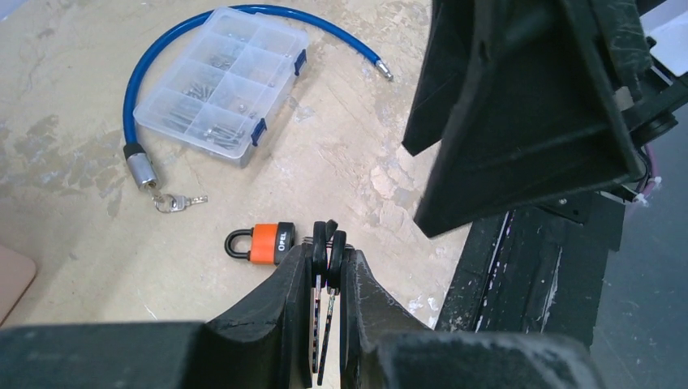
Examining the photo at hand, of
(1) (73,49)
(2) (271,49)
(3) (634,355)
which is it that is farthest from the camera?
(1) (73,49)

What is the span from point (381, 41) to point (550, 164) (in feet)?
1.468

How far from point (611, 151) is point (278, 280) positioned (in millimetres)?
117

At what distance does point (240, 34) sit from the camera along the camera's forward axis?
0.452 metres

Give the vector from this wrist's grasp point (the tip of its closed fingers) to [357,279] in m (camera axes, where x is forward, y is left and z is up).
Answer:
(-0.045, -0.010, 0.000)

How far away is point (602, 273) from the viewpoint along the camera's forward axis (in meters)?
0.382

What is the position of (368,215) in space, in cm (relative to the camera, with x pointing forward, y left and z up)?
(40.3, -2.2, -2.0)

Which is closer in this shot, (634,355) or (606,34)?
(606,34)

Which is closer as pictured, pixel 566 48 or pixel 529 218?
pixel 566 48

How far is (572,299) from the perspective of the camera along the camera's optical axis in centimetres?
36.9

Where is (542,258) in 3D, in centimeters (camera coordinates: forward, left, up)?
(38.8, -21.6, -6.8)

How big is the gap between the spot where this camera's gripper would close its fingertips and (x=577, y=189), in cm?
9.7

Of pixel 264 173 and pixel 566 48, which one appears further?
pixel 264 173

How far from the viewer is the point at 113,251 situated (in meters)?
0.366

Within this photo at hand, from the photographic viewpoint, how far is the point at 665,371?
0.346 m

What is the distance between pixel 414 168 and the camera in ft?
1.417

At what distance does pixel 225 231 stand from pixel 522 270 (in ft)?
1.081

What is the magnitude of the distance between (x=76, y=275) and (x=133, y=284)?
0.059 m

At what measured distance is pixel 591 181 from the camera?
12.0 cm

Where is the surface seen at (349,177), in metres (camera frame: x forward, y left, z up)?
(0.421, 0.000, 0.025)

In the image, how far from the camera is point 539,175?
0.133 metres

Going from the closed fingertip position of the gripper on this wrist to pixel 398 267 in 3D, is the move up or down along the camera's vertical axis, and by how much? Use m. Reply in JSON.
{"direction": "down", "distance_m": 0.051}

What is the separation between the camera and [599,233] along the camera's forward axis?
40.1 centimetres

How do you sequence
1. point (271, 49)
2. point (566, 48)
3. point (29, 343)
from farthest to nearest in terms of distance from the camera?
point (271, 49) > point (566, 48) > point (29, 343)

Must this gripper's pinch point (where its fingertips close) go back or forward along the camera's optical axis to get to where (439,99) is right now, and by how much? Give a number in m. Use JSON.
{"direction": "forward", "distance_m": 0.058}

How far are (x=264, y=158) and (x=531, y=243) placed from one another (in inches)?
12.94

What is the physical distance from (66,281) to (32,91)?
26.7cm
